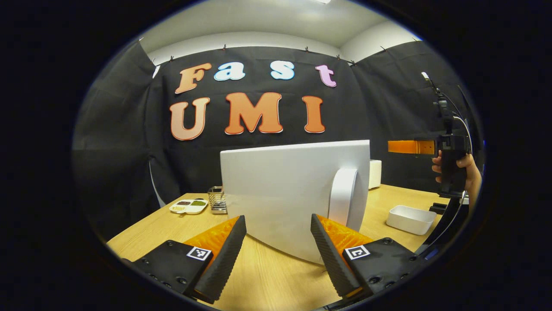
### Tell me the distance between the camera and the point at (207, 197). Reply in plain English.
Somewhere near 68.7cm.

### Are the camera and the door at (284, 189) less than 40cm apart? True or false?
True

### quick check: the point at (231, 74) or the point at (348, 245) closer to cam? Reply in plain English.
That's the point at (348, 245).

### Distance, the door at (284, 189) to the point at (176, 240)? Reply in plain English.
Estimated: 35.4cm.

### Guess how far the point at (340, 102) is from the lens. Reply in plain English.
About 93.8cm.

### Estimate how far from the lens the point at (318, 83) is. Reply in plain English.
Around 89.6cm.

### Depth reading at the point at (176, 240)? Reply in plain English.
About 23.6cm from the camera.

